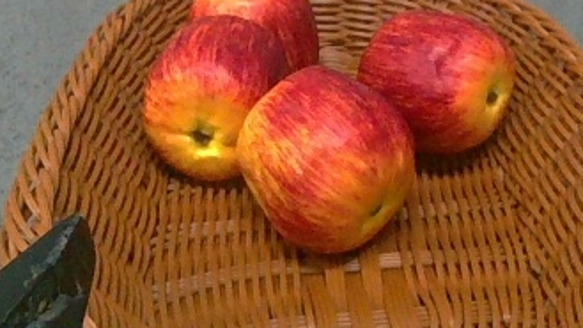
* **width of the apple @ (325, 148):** 6.4 cm
